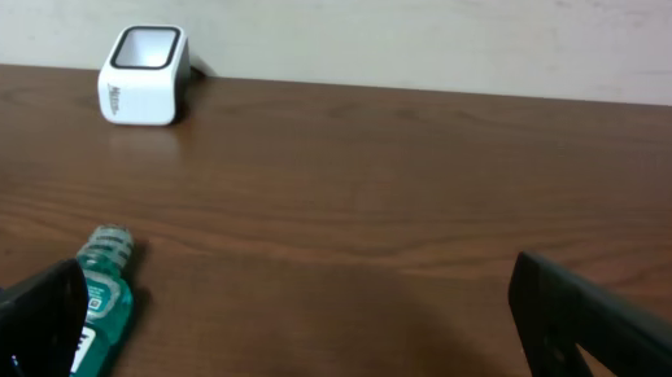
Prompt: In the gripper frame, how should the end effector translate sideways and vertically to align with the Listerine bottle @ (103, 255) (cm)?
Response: left: 12.6 cm, down: 11.5 cm

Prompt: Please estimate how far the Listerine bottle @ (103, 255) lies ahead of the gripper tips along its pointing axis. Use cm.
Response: approx. 15.1 cm

